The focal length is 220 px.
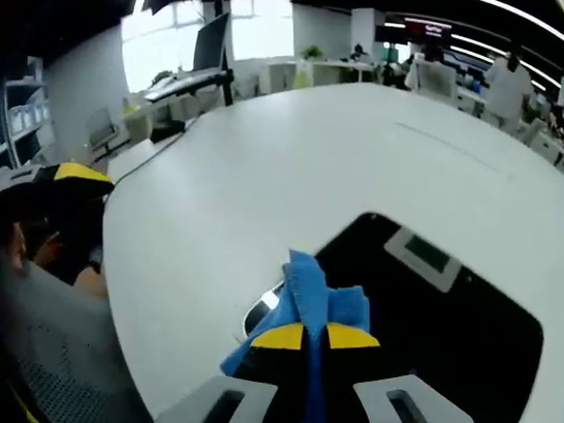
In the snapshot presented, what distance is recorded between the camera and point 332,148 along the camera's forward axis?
1.051 ft

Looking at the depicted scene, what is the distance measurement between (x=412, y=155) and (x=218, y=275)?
1.065 feet

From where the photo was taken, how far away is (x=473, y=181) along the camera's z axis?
0.785ft

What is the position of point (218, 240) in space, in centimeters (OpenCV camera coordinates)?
(-6.0, 2.6, 19.8)

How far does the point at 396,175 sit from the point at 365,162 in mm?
47

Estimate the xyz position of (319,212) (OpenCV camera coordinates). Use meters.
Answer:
(0.037, 0.001, 0.212)

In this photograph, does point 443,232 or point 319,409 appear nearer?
point 319,409

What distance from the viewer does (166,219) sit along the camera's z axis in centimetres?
22.9

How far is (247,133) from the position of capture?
1.303 ft

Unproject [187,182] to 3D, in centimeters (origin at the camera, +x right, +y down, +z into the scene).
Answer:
(-13.3, -4.2, 28.5)

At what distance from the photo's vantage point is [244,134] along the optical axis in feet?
1.295

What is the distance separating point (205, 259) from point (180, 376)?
0.338 feet

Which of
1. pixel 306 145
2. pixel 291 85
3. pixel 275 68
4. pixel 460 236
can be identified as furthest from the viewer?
pixel 291 85

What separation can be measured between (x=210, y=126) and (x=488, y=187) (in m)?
0.572

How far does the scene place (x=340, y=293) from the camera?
0.116 meters

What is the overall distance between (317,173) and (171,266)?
0.197 metres

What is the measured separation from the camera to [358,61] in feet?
11.994

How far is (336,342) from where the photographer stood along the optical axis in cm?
7.8

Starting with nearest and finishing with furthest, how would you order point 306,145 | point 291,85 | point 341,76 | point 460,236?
point 460,236 < point 306,145 < point 341,76 < point 291,85

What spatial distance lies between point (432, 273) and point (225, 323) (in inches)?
6.42

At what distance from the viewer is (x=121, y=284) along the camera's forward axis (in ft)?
0.538

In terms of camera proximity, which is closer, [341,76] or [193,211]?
[193,211]
